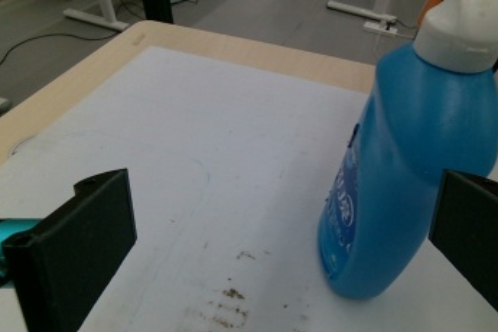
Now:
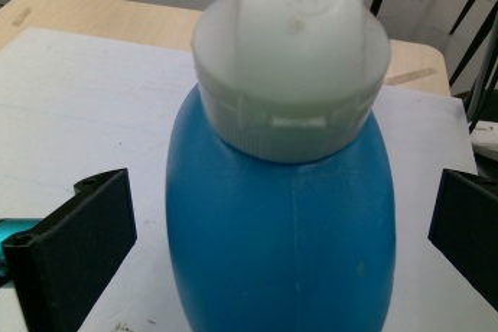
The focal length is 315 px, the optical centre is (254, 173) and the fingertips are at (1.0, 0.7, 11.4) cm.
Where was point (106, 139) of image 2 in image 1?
[219, 127]
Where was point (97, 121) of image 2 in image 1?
[211, 114]
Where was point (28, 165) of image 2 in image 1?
[162, 139]
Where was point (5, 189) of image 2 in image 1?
[147, 154]
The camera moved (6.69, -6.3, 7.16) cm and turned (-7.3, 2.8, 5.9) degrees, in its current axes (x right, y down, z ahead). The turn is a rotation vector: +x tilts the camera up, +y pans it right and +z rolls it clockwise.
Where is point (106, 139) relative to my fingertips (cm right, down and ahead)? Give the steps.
In image 1: (219, 127)
Lens distortion: small
Corrected for the turn = (219, 127) rotated by (7.3, -2.8, -5.9) degrees = (195, 89)
Disparity in x = 195 − 106 = 89 px
Pixels from centre = 195 − 254 = -59 px
Depth = (focal length × move right − pixels from centre × move ahead) / disparity = (315 × 6.69 − (-59) × 7.16) / 89 = (2107.35 − (-422.44)) / 89 = 2529.79 / 89 = 28.4 cm
Right of the camera ≈ -13.5 cm
Down from the camera ≈ -3.1 cm
Offset = (right, down, depth) − fingertips = (-13.5, -3.1, 28.4) − (1.0, 0.7, 11.4) = (-14.5, -3.8, 17.0) cm
Between the fingers? no
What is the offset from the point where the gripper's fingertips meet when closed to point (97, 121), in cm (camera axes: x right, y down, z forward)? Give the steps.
In image 1: (211, 114)
Lens distortion: small
Corrected for the turn = (211, 114) rotated by (7.3, -2.8, -5.9) degrees = (185, 76)
Disparity in x = 185 − 97 = 88 px
Pixels from centre = 185 − 254 = -69 px
Depth = (focal length × move right − pixels from centre × move ahead) / disparity = (315 × 6.69 − (-69) × 7.16) / 88 = (2107.35 − (-494.04)) / 88 = 2601.39 / 88 = 29.6 cm
Right of the camera = (x − centre x) × depth / focal length = (97 − 254) × 29.6 / 315 = -14.8 cm
Down from the camera = (y − centre y) × depth / focal length = (121 − 173) × 29.6 / 315 = -4.9 cm
Offset = (right, down, depth) − fingertips = (-14.8, -4.9, 29.6) − (1.0, 0.7, 11.4) = (-15.8, -5.6, 18.2) cm
Between the fingers? no
